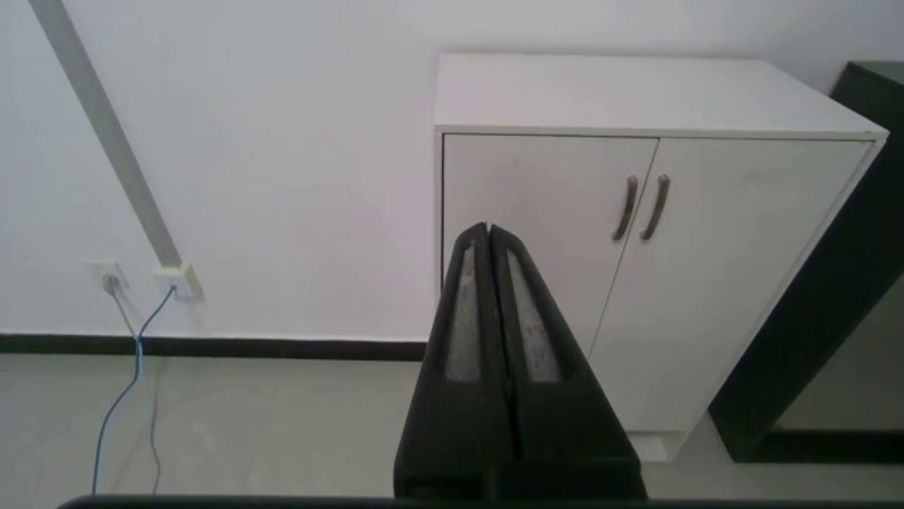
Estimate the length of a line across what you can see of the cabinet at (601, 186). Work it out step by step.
Actual size ≈ 59.1 cm
Opposite edges: (439, 78), (774, 301)
Size in pixels = sqrt((774 - 439)^2 + (301 - 78)^2) = 402 px
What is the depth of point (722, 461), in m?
1.07
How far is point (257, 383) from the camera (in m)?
1.19
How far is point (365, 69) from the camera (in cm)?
76.2
